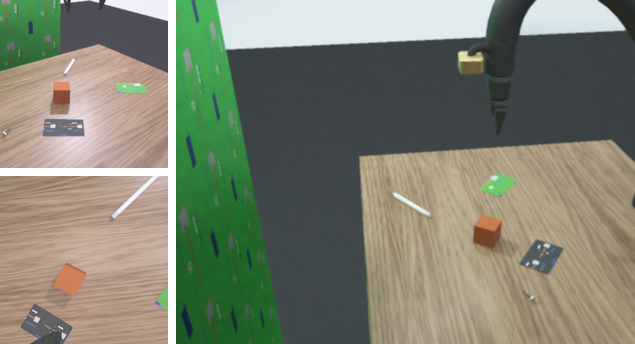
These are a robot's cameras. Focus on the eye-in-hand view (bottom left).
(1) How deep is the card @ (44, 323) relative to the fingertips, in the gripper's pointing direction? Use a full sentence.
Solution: The approach-axis offset between the TCP and the card @ (44, 323) is 21.9 centimeters.
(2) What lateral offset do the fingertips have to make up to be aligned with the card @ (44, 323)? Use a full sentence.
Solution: The sideways correction needed to align the end effector with the card @ (44, 323) is 9.8 centimeters to the left.
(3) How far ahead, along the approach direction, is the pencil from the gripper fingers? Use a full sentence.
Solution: The axial distance from the jaws to the pencil is 21.0 centimeters.
